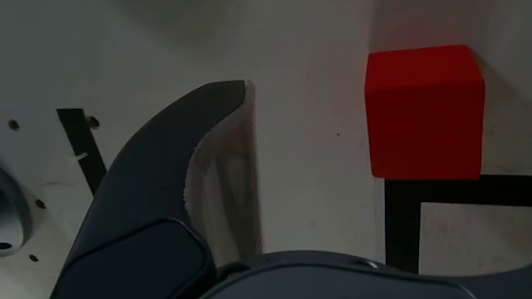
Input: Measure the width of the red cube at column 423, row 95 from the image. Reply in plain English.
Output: My estimate is 3.9 cm.
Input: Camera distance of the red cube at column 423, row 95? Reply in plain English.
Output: Roughly 14.8 cm.
